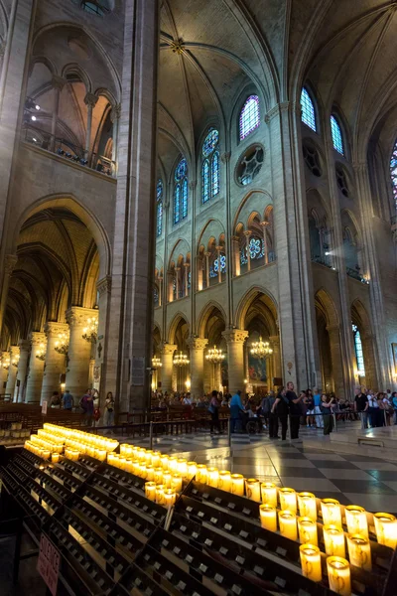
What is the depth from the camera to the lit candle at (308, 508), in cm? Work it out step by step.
Opposite edges: (306, 491), (308, 518)
Physical size parallel to the image plane ≈ 15.8 cm
Size in pixels = √((308 − 306)² + (518 − 491)²) = 27 px
Focal length ≈ 360 px
Distance = focal length × physical size ÷ size in pixels = 360 × 15.8 ÷ 27 = 210.7 cm
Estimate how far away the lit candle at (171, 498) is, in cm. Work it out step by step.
Opposite edges: (169, 488), (168, 508)
Physical size parallel to the image plane ≈ 14.0 cm
Size in pixels = √((169 − 168)² + (508 − 488)²) = 20 px
Distance = focal length × physical size ÷ size in pixels = 360 × 14.0 ÷ 20 = 252.0 cm
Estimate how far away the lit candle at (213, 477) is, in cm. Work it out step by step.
Opposite edges: (213, 467), (211, 487)
Physical size parallel to the image plane ≈ 14.9 cm
Size in pixels = √((213 − 211)² + (487 − 467)²) = 20 px
Distance = focal length × physical size ÷ size in pixels = 360 × 14.9 ÷ 20 = 268.2 cm
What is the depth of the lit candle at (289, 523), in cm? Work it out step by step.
Opposite edges: (287, 510), (288, 538)
Physical size parallel to the image plane ≈ 15.1 cm
Size in pixels = √((288 − 287)² + (538 − 510)²) = 28 px
Distance = focal length × physical size ÷ size in pixels = 360 × 15.1 ÷ 28 = 194.1 cm
